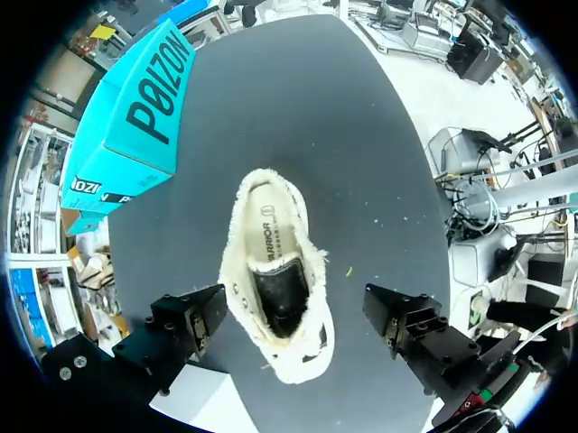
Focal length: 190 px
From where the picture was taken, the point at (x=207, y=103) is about 10.9in away.
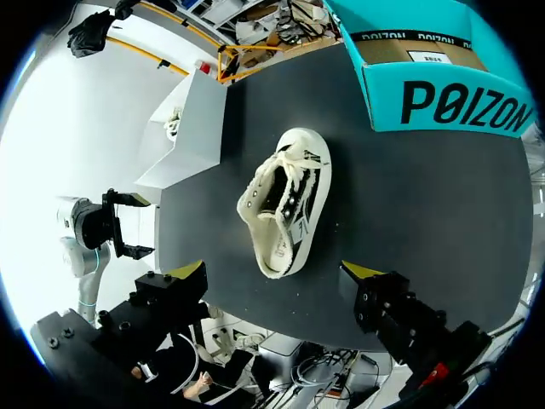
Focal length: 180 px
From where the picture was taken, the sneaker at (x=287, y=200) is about 9.2in away.
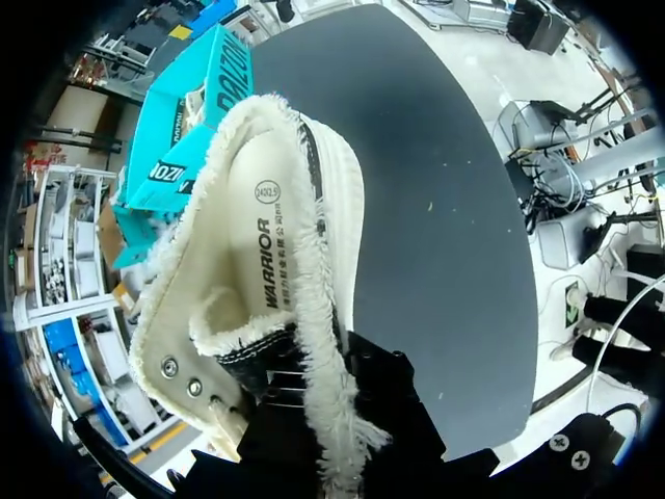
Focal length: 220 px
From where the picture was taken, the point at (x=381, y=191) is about 12.4in away.
